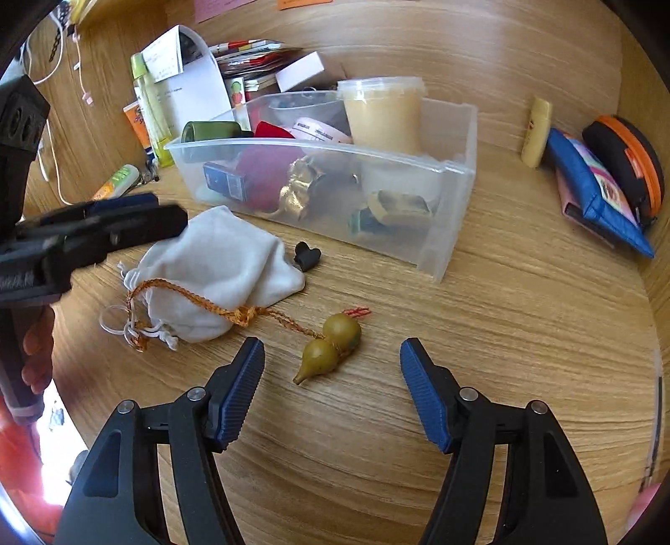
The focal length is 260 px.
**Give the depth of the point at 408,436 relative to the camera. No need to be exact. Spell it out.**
ten centimetres

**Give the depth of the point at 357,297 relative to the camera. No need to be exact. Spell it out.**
fifteen centimetres

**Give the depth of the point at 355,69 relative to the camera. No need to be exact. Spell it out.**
twenty-nine centimetres

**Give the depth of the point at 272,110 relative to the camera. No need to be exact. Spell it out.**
twenty-eight centimetres

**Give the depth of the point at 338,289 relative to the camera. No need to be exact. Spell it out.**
sixteen centimetres

